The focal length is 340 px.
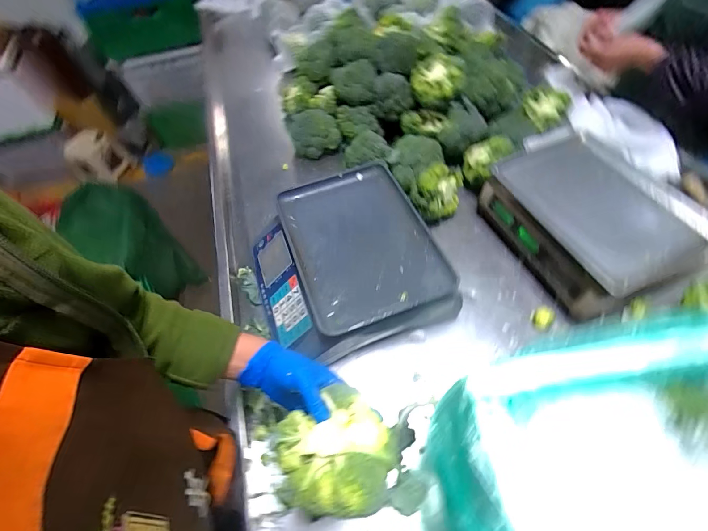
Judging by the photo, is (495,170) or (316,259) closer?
(316,259)

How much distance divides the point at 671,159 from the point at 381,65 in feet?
2.280

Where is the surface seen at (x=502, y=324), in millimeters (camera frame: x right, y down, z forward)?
(282, 112, 648)

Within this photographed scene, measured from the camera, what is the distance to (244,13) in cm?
154.4

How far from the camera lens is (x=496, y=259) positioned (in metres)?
0.724

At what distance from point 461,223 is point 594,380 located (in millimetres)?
502

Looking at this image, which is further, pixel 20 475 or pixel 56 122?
pixel 56 122

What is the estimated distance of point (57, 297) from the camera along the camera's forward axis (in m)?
0.201

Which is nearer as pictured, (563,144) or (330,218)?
(330,218)

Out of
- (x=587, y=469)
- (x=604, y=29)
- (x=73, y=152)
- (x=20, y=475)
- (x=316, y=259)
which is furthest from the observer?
(x=73, y=152)

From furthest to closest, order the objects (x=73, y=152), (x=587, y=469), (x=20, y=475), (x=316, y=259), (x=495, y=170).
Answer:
(x=73, y=152), (x=495, y=170), (x=316, y=259), (x=587, y=469), (x=20, y=475)

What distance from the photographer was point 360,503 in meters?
0.314

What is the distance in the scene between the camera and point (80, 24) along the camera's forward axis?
1.753 metres

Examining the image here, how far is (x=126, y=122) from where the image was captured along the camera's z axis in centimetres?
208.5

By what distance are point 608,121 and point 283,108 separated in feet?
3.020

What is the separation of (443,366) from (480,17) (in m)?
1.237

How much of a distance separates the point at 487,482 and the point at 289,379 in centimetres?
23.2

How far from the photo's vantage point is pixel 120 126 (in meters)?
2.086

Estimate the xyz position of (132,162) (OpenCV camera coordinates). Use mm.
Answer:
(-1383, -647, 2135)

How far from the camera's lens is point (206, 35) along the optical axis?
1610 mm

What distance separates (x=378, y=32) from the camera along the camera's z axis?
41.99 inches

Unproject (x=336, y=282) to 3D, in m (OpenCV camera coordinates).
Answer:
(-0.029, 0.029, 0.582)

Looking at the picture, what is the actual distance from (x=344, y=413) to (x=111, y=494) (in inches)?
8.93
